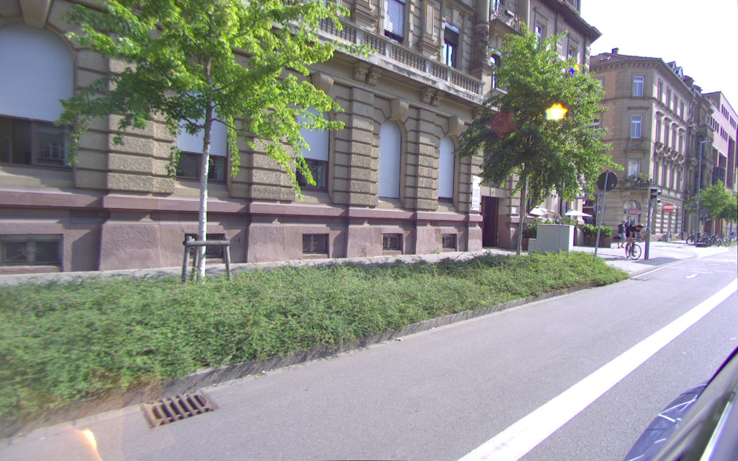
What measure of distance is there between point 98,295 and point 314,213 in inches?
300

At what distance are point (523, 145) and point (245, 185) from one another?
7844mm

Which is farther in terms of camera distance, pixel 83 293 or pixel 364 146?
pixel 364 146

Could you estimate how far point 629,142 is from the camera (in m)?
34.5

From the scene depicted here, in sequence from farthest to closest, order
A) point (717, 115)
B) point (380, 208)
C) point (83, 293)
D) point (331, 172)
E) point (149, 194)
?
point (717, 115)
point (380, 208)
point (331, 172)
point (149, 194)
point (83, 293)

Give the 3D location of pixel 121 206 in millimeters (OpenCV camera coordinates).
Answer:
(-5403, -411, 8500)

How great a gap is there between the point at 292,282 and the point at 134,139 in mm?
5571

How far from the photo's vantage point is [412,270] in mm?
8460

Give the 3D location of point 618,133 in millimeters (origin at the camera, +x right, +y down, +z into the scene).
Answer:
(23228, -8144, 34842)

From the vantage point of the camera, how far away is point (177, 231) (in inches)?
369

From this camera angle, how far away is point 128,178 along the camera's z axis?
8.61 metres

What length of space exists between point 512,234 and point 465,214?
12.7 feet

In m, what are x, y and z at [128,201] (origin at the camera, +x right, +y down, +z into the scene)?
(-5.28, -0.53, 8.55)

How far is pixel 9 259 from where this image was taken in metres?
7.62

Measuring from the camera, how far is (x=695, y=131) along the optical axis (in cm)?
4331

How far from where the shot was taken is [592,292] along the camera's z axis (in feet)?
28.9

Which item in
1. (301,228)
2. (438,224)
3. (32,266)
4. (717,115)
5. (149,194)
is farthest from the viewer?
(717,115)

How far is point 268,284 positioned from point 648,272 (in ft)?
41.5

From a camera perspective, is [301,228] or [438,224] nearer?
[301,228]

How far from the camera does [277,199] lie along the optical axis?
36.2ft

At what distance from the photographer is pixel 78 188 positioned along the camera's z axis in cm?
823

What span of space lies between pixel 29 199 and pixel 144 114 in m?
4.83

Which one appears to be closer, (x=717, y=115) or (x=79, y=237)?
(x=79, y=237)
